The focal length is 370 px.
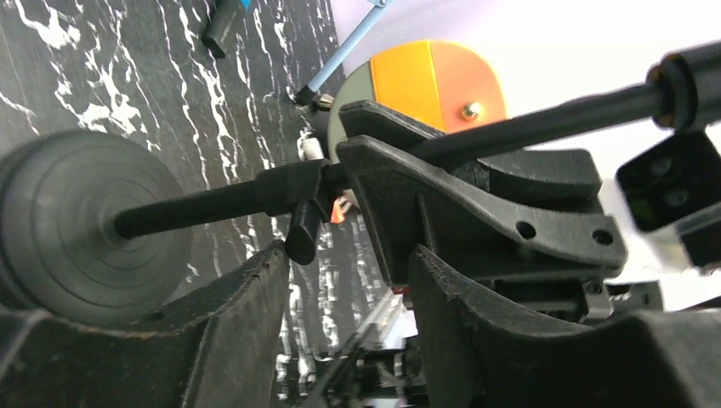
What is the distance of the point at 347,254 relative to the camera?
0.55 metres

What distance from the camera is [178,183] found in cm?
27.0

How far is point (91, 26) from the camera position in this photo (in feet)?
0.74

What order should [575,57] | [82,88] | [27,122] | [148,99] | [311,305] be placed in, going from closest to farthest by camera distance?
[27,122], [82,88], [148,99], [311,305], [575,57]

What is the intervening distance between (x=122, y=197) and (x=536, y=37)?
67.6cm

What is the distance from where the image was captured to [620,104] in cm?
11.4

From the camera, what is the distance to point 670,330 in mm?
33

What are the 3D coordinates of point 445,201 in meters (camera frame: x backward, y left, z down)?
(-0.142, -0.035, -0.003)

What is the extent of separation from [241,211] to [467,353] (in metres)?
0.12

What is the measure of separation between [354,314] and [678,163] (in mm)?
435

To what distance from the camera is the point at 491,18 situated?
64.8 centimetres

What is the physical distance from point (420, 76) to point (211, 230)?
1.053ft

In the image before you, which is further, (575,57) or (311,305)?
(575,57)

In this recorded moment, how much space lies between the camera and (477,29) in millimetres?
658

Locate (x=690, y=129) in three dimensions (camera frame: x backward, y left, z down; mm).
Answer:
(-111, -103, -24)

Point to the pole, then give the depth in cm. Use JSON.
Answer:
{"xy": [204, 203], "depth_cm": 17.2}

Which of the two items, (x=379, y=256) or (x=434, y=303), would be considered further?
(x=379, y=256)

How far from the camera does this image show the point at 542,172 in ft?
0.54
